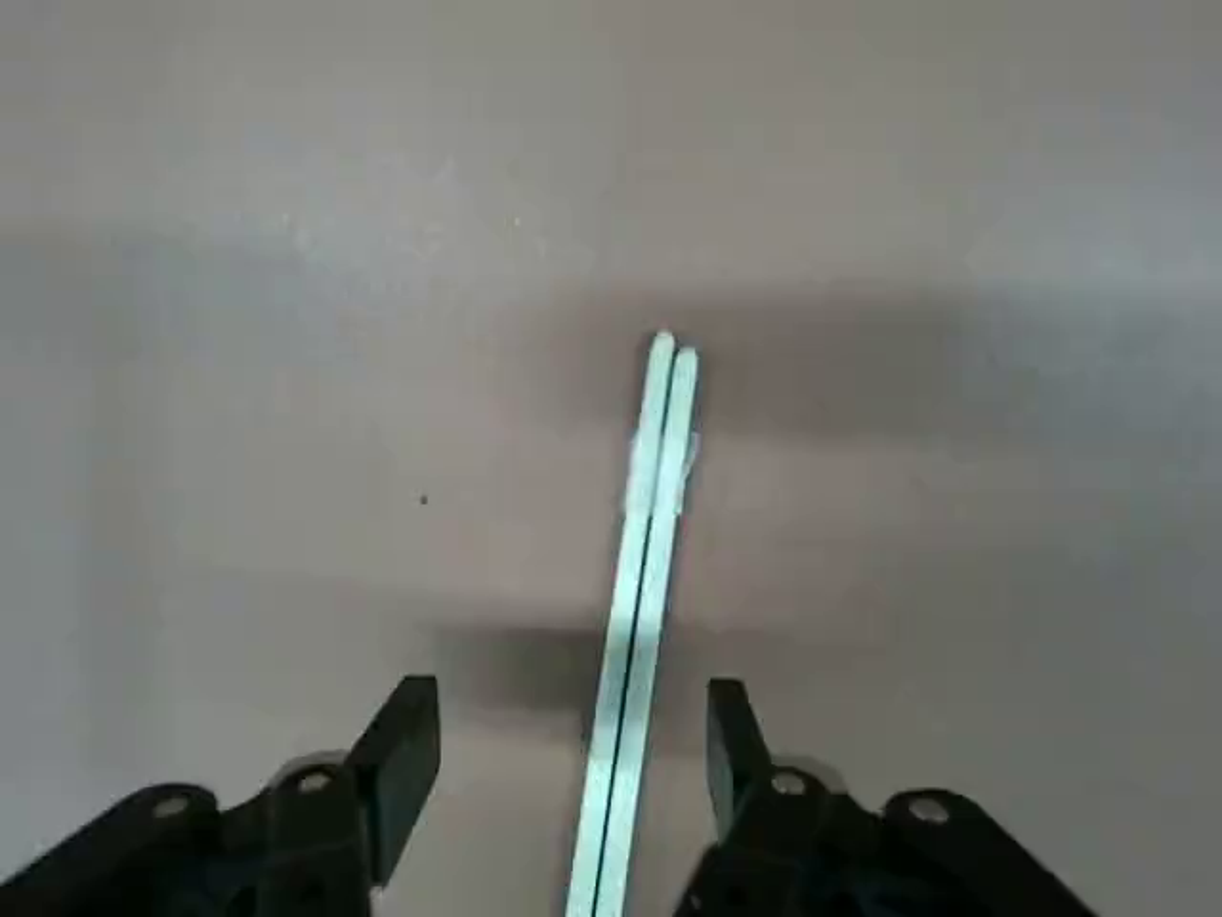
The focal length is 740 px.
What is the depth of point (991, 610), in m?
0.17
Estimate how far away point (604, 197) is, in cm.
16.1
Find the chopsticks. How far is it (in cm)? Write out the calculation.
Pixel: (640, 614)
Edges: (606, 623), (662, 631)
Size in pixels = sqrt((662 - 606)**2 + (631 - 623)**2) = 57 px
Real size ~ 1.4 cm
Distance from the camera = focal length * real size / size in pixels = 740 * 1.4 / 57 = 18.2 cm
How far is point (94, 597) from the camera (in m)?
0.19
